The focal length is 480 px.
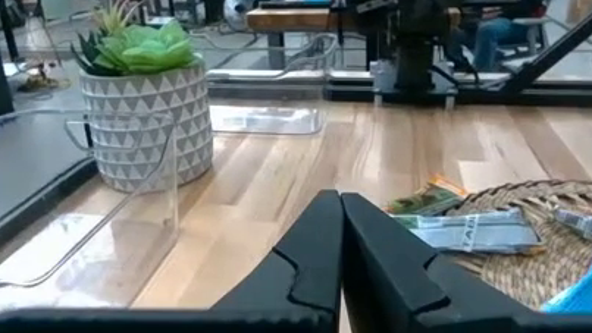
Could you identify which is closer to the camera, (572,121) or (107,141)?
(107,141)

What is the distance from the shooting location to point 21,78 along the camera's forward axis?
4.219m

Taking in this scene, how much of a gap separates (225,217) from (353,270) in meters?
0.382

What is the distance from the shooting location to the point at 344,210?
93 mm

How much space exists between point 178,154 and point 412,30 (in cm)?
39.4

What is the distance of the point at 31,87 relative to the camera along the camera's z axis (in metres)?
4.247

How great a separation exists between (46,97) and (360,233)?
14.811 feet

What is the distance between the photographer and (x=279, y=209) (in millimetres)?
471

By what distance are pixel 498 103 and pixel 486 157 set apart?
8.18 inches

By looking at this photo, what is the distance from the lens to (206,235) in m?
0.437

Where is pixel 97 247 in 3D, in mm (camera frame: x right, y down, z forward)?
(-174, 70, 423)

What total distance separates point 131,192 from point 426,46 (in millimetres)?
469

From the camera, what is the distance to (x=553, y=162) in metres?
0.533

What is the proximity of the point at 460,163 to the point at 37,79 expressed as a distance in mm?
4543

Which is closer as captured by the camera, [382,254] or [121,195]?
[382,254]

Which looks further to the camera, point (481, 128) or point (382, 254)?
point (481, 128)

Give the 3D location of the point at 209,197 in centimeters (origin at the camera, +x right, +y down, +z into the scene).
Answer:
(-9.0, 3.1, 49.9)

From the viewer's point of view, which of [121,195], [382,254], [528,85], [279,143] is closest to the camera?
[382,254]

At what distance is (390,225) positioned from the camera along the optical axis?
0.086 metres

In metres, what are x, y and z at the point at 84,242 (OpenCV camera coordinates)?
(-0.188, 0.067, 0.429)

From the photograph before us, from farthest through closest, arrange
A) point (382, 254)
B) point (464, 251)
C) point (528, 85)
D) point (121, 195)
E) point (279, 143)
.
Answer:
1. point (528, 85)
2. point (279, 143)
3. point (121, 195)
4. point (464, 251)
5. point (382, 254)

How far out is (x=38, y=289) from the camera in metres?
0.376

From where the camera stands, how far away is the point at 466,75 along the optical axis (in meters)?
0.771
